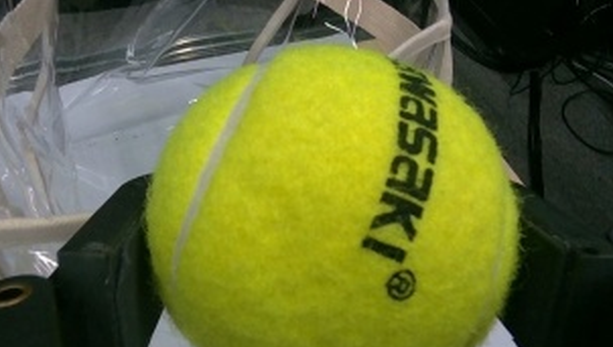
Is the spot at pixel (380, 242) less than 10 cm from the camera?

yes

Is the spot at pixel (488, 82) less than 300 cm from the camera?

yes

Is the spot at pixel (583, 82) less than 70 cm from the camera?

no

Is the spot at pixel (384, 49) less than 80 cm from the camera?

yes

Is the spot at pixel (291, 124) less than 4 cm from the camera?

no

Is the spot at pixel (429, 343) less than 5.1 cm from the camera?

no

